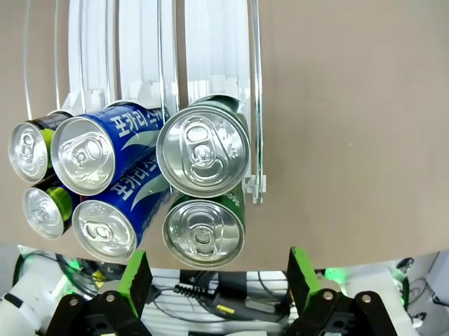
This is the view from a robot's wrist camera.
What's the minimum gripper opening that fits around the green can @ <203, 230>?
Options: 3.6 centimeters | 5.1 centimeters
5.1 centimeters
